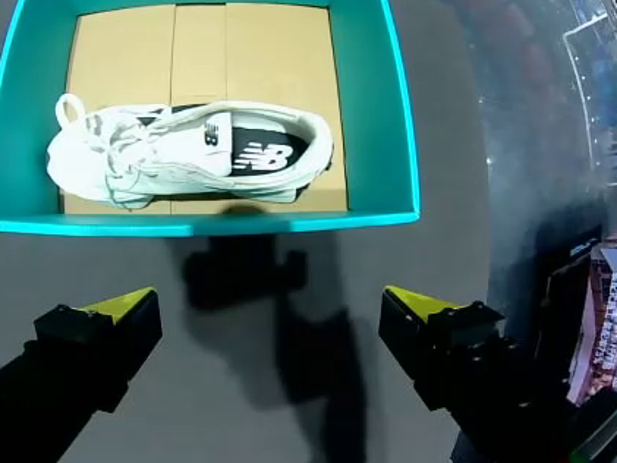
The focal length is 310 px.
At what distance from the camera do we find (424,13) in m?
0.415

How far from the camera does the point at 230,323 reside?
0.354m

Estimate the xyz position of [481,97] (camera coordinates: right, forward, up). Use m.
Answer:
(0.976, 1.400, 0.678)

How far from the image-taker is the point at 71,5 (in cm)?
22.3

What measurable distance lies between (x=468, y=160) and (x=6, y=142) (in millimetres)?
595

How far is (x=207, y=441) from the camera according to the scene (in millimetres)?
356

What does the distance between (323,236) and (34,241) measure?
36.6cm

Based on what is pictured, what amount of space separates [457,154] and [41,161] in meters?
0.562

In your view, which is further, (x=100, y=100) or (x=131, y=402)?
(x=131, y=402)

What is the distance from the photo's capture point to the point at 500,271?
1.521 meters

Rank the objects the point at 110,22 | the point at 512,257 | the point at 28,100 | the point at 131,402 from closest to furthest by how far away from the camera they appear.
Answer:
1. the point at 28,100
2. the point at 110,22
3. the point at 131,402
4. the point at 512,257

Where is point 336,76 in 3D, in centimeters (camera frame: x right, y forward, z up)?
(4.0, 36.4, 19.6)

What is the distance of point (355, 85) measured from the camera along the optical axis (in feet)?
1.051

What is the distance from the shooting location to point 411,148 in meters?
0.249

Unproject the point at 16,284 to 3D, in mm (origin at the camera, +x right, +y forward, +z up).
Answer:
(-368, 266, -91)

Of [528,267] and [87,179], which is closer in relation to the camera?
[87,179]

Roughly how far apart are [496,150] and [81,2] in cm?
180.7

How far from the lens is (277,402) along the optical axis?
0.380 m

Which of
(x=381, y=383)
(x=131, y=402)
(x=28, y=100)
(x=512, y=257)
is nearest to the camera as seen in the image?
(x=28, y=100)

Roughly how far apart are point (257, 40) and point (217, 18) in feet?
0.200

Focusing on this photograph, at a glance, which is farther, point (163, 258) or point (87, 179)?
point (163, 258)

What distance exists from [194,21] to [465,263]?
1.727 feet

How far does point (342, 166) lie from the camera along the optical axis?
37.3cm
